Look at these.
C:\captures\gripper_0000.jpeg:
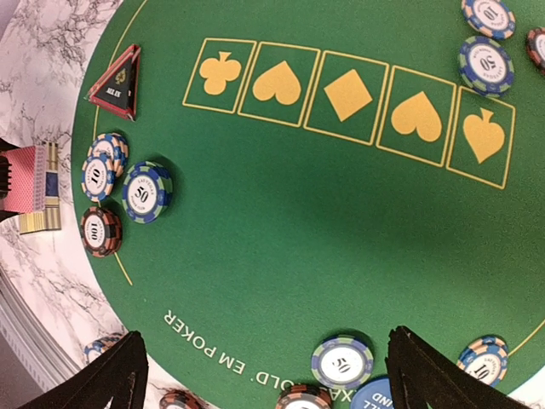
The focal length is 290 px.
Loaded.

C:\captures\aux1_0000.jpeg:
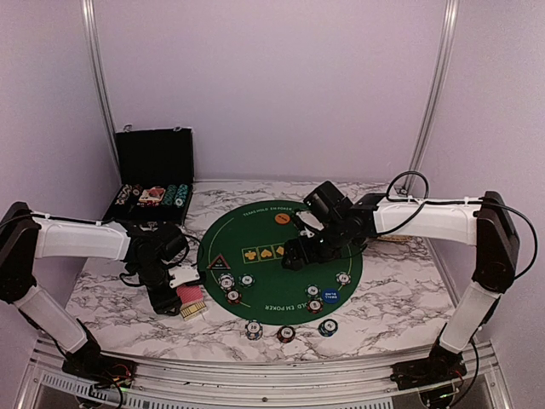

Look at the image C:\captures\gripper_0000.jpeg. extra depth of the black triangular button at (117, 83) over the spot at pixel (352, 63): 0.046 metres
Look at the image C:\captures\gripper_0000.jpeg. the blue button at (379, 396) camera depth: 0.154 metres
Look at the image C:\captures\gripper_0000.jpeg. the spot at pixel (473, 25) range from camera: 0.139 metres
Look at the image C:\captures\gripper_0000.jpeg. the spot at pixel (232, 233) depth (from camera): 0.187 metres
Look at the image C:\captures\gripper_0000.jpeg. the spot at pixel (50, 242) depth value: 0.250 metres
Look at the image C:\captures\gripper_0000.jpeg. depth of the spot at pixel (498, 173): 0.140 metres
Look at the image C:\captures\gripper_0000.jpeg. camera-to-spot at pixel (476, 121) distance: 0.144 metres
